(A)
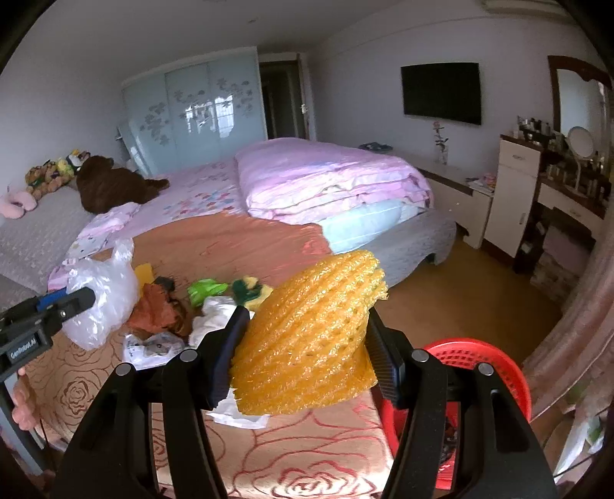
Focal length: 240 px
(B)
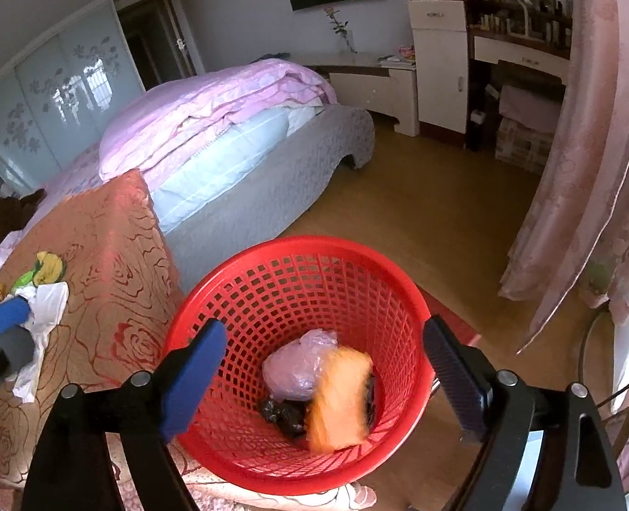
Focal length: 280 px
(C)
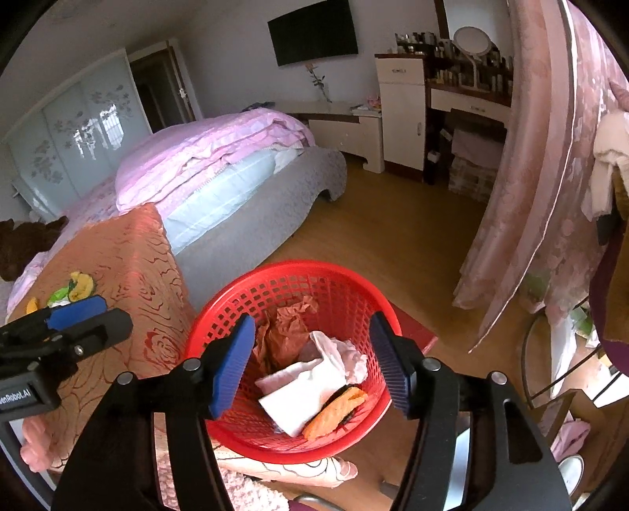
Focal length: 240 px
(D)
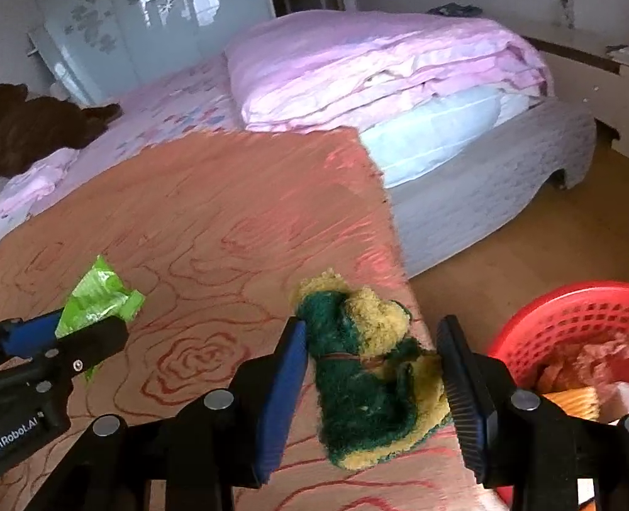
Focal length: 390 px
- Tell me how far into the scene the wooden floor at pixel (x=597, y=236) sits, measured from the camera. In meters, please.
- ~0.939 meters.
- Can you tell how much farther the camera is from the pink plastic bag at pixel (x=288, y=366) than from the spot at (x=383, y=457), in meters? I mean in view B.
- ~0.157 meters.
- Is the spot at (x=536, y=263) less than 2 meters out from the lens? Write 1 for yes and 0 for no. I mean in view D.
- 1
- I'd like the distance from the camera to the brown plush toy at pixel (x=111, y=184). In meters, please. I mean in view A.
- ~1.202 meters.
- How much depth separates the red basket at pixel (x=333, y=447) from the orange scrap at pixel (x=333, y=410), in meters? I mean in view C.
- ~0.084 meters.
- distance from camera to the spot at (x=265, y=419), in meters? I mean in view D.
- ~0.078 meters.
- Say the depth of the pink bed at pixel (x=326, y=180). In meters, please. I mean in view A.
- ~0.893 meters.
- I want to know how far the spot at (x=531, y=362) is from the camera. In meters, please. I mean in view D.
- ~0.278 meters.
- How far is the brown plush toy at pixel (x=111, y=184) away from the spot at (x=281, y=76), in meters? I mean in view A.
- ~3.522 meters.
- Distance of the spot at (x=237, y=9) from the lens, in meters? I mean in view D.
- ~3.135 meters.
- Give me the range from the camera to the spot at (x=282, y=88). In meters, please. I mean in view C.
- ~2.009 meters.
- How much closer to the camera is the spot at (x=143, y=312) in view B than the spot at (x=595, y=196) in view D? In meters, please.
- 0.823 meters.
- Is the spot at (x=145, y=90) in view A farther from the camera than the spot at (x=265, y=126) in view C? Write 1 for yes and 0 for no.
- 1
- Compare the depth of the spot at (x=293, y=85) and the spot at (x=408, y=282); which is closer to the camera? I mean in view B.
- The spot at (x=408, y=282).
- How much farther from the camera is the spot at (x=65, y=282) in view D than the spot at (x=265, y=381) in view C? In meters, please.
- 0.114 meters.
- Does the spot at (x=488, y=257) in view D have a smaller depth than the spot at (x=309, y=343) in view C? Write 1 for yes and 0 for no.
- 0
